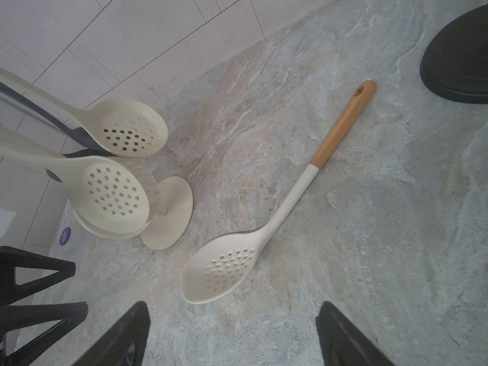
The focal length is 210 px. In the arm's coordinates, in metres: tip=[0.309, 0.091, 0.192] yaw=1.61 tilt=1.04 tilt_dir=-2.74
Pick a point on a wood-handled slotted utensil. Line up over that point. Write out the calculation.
Wood-handled slotted utensil: at (219, 267)
Where the gripper would land: (315, 308)
Gap right in the picture ≈ -0.115 m
Gap up in the picture ≈ 0.046 m
Picture right, in the arm's axes = (cos(yaw), sin(yaw)) = (cos(1.61), sin(1.61)) = (-0.039, 0.999)
Picture up, in the arm's axes = (-sin(yaw), cos(yaw)) = (-0.999, -0.039)
Move = gap right * picture right + gap up * picture up = -0.115 * (-0.039, 0.999) + 0.046 * (-0.999, -0.039) = (-0.041, -0.117) m
Goal = tip + move = (0.309, 0.091) + (-0.041, -0.117) = (0.268, -0.026) m
Length of the move = sqrt((-0.041)^2 + (-0.117)^2) = 0.124 m
Lined up before moving (within 0.02 m)? 0.124 >= 0.02, so no
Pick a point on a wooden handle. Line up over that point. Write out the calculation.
Wooden handle: at (363, 94)
Where the gripper would land: (315, 308)
Gap right in the picture ≈ 0.103 m
Gap up in the picture ≈ 0.232 m
Picture right, in the arm's axes = (cos(yaw), sin(yaw)) = (cos(1.61), sin(1.61)) = (-0.039, 0.999)
Picture up, in the arm's axes = (-sin(yaw), cos(yaw)) = (-0.999, -0.039)
Move = gap right * picture right + gap up * picture up = 0.103 * (-0.039, 0.999) + 0.232 * (-0.999, -0.039) = (-0.236, 0.094) m
Goal = tip + move = (0.309, 0.091) + (-0.236, 0.094) = (0.073, 0.185) m
Length of the move = sqrt((-0.236)^2 + 0.094^2) = 0.254 m
Lined up before moving (within 0.02 m)? 0.254 >= 0.02, so no
